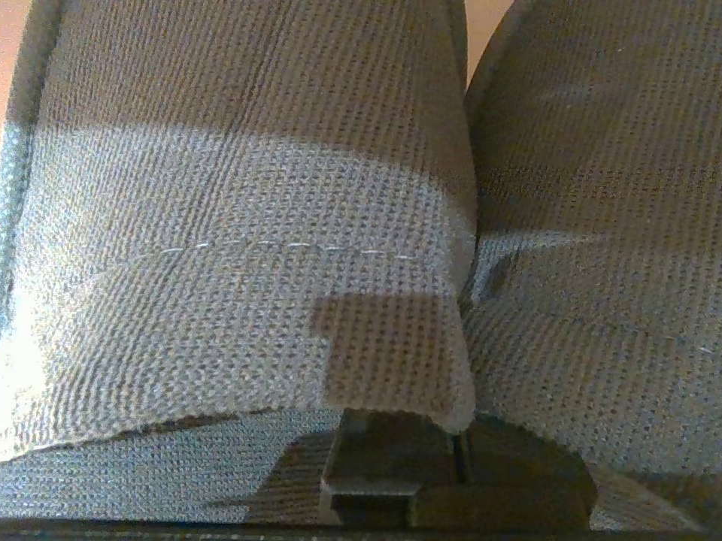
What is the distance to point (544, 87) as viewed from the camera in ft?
0.38

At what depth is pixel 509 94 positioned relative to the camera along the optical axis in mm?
122

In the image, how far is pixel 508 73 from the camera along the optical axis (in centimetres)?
12.4

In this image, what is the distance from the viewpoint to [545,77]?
11.7 cm

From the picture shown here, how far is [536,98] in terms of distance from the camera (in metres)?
0.12
